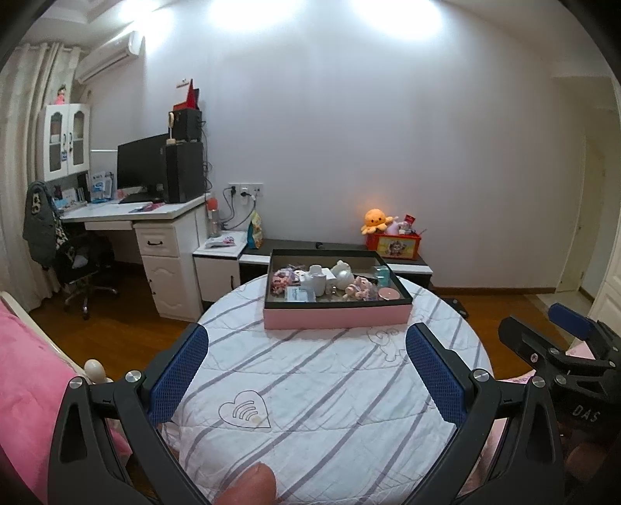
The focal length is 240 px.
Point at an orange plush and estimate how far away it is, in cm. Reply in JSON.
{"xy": [376, 222], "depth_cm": 143.6}
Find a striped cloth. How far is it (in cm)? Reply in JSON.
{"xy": [337, 409], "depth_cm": 27.0}
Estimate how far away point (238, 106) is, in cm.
133.8
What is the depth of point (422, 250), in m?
1.675
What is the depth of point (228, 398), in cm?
27.4
